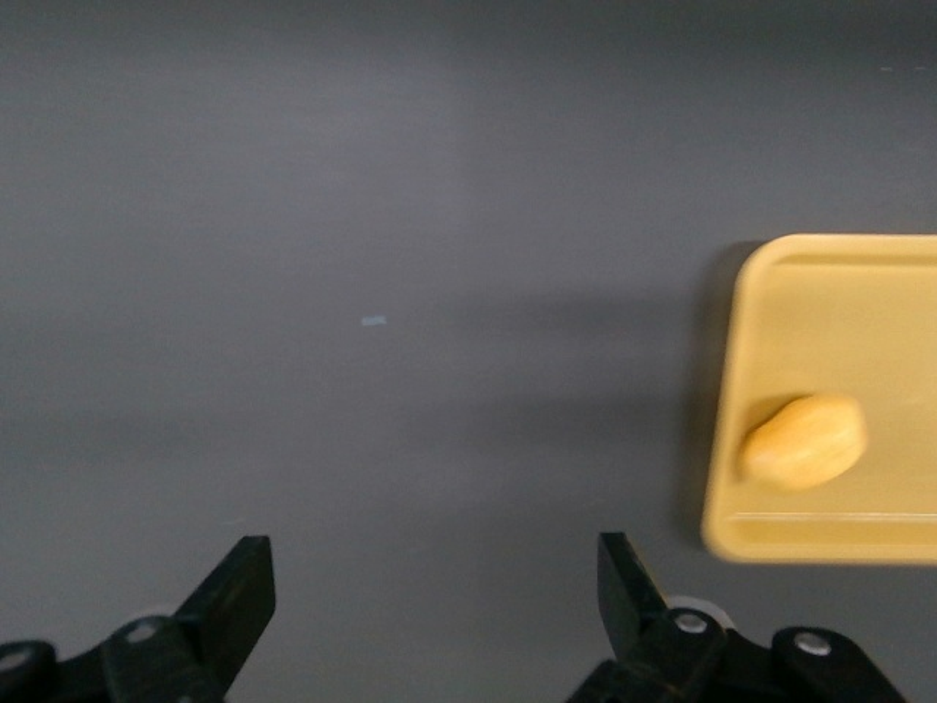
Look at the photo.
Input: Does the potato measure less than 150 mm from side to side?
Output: yes
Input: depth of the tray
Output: 427 mm
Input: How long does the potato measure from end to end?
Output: 102 mm
